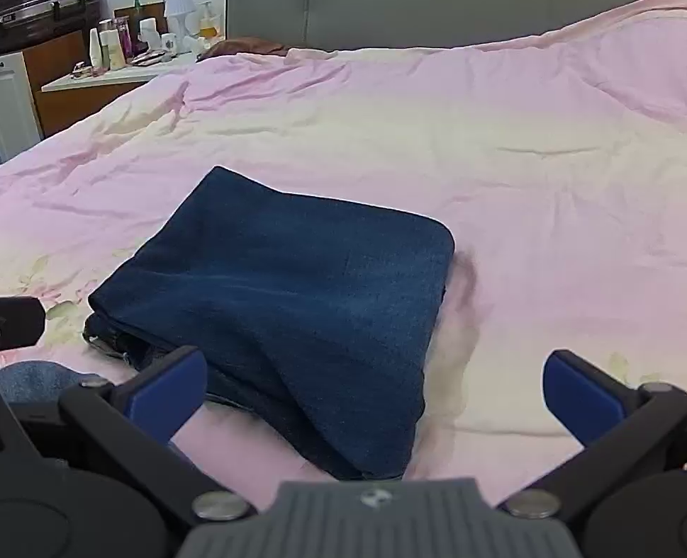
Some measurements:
Which lies at the greater depth: the jeans seen at column 300, row 303 or point column 320, row 390?
Answer:
jeans seen at column 300, row 303
Report the depth value at point column 677, row 271. Answer in inches. Just the number.
Answer:
16.5
Is point column 152, row 184 less than 50 in out from the lens? Write 1 for yes and 0 for no.
Answer:
1
Of the two, point column 227, row 517 and point column 213, row 456, which one is farther back?
Answer:
point column 213, row 456
Find the distance between point column 301, row 278 and the camera. Answer in inches. Just the number.
Answer:
17.4
From this vantage point, how far off is point column 166, row 505? Answer in inches. Just the number.
Answer:
2.4
Estimate the true distance between point column 227, row 517 and the jeans seen at column 300, row 303. Answer in inches. Just the number.
Answer:
12.9
How far from point column 301, row 278 is point column 213, row 456? Answer in inches. Just the number.
Answer:
6.8
